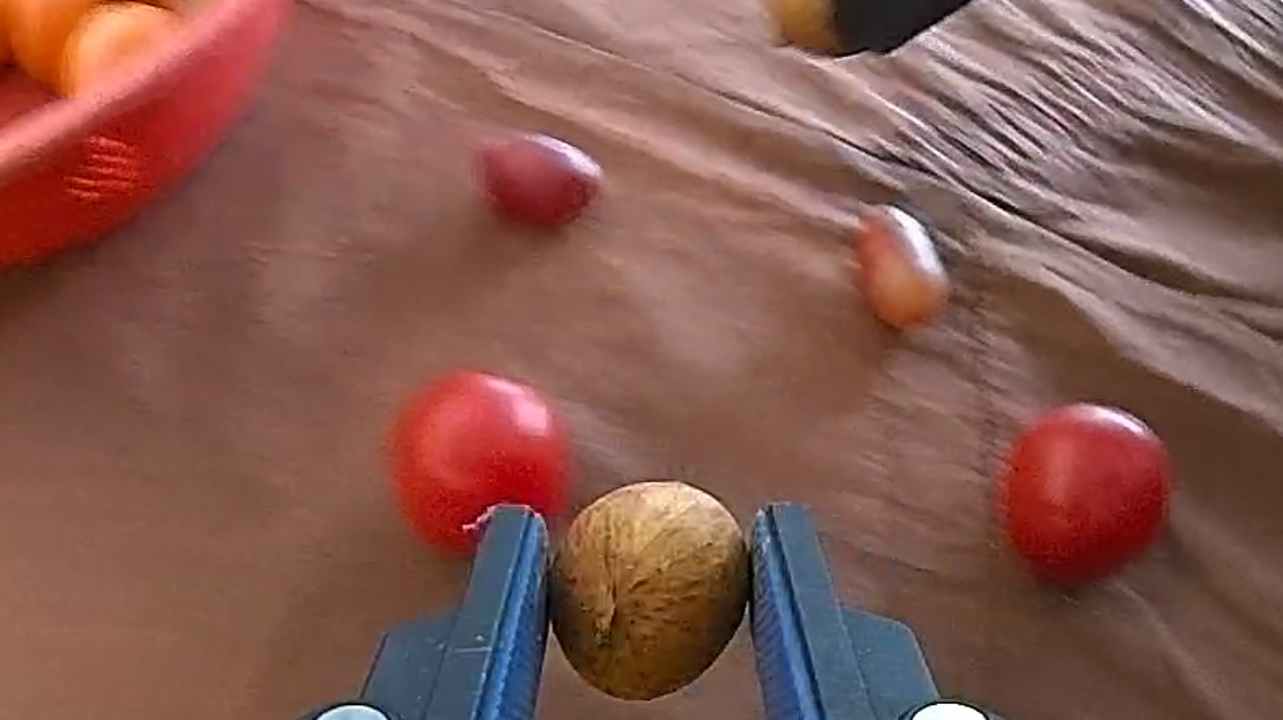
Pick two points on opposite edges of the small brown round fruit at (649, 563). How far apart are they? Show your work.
Physical span ≈ 2.7 cm
Opposite edges: (649, 482), (649, 698)
Span in the image = 698 − 482 = 216 px
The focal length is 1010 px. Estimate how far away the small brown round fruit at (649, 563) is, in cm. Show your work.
Depth = focal length × physical span ÷ span in the image = 1010 × 2.7 ÷ 216 = 12.6 cm
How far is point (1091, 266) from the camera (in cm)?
21.0
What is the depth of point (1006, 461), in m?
0.18
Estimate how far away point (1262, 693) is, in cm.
14.7
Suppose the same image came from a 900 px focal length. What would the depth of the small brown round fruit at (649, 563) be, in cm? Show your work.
Depth = focal length × physical span ÷ span in the image = 900 × 2.7 ÷ 216 = 11.2 cm
